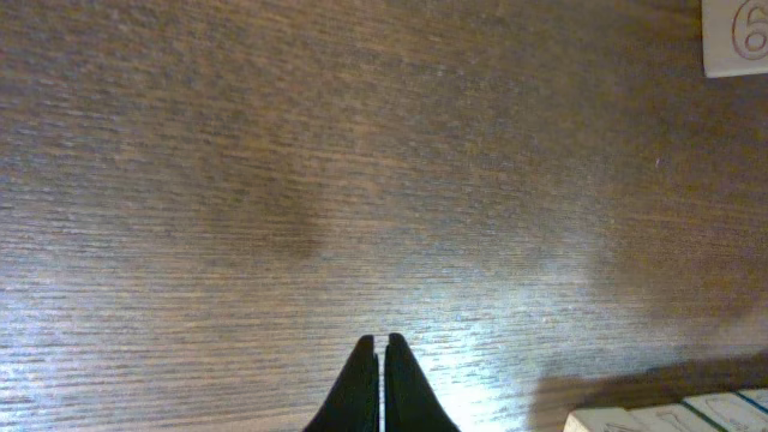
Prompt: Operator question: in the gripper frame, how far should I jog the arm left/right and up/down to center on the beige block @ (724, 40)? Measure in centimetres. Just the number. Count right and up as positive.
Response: 11.1, 6.9

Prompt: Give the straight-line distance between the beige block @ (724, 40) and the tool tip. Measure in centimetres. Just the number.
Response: 14.6

